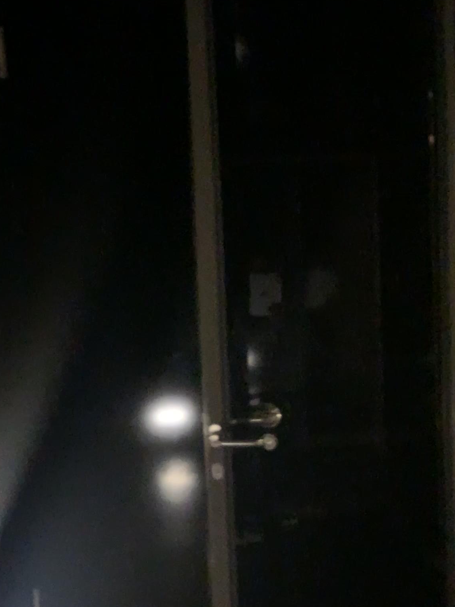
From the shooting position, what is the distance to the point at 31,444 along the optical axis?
216cm

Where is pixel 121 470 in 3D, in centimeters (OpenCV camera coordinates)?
(-35, 55, 211)

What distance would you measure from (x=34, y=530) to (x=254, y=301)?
1106 millimetres

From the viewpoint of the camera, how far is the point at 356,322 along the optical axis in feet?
6.42

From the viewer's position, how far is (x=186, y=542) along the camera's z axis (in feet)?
6.83

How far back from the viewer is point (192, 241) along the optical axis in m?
1.96

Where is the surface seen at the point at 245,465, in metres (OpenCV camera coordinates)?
(0.06, 0.51, 2.02)

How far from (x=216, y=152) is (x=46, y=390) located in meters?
0.98

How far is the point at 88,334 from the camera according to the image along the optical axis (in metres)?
2.10

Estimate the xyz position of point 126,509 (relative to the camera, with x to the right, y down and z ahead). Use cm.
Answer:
(-33, 68, 212)

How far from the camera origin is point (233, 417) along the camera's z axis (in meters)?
1.93

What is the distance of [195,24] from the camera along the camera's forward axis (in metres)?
1.77

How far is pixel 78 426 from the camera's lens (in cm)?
213

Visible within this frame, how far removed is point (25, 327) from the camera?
2141 millimetres

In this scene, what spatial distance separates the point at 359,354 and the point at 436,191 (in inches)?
21.0

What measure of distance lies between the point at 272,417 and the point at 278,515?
335 mm
